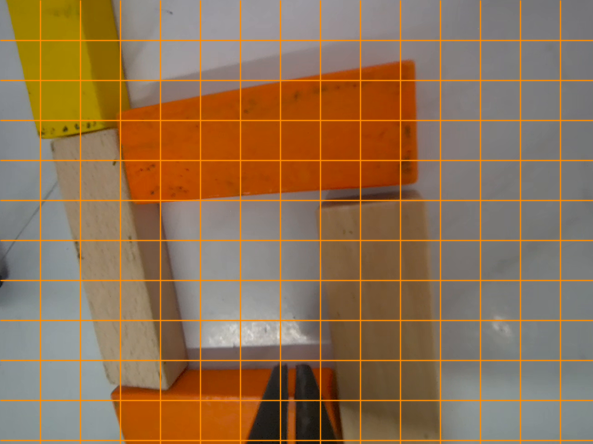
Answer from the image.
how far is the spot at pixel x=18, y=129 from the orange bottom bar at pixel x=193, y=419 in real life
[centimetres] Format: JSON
{"result_cm": 12.9}

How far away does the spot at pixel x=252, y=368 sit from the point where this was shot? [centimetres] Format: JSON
{"result_cm": 12.2}

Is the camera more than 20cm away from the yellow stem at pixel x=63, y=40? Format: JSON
{"result": false}

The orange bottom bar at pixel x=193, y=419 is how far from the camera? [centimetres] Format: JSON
{"result_cm": 11.7}

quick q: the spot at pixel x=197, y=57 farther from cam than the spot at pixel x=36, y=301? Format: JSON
{"result": false}

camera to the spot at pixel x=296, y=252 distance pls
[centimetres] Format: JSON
{"result_cm": 10.7}

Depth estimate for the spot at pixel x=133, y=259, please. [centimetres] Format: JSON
{"result_cm": 10.6}

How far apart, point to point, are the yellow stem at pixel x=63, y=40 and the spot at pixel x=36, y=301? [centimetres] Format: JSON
{"result_cm": 11.1}

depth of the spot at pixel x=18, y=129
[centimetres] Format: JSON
{"result_cm": 12.2}

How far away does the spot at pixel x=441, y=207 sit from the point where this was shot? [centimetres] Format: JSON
{"result_cm": 9.3}

